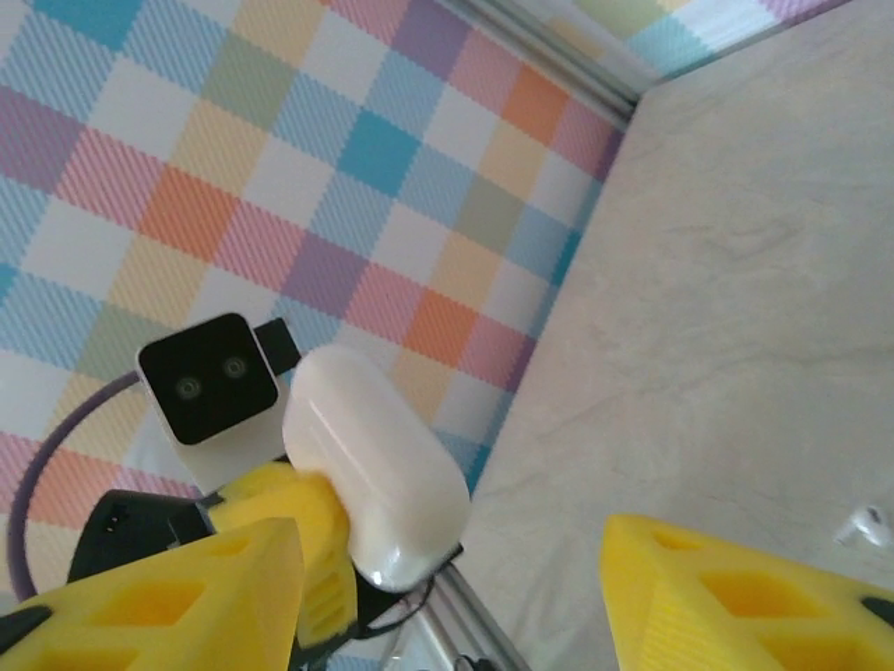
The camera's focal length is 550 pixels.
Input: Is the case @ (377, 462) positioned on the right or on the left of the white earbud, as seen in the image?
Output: left
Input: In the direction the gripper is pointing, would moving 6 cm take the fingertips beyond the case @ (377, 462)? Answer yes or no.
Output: yes
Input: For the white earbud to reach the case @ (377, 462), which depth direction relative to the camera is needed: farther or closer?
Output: closer
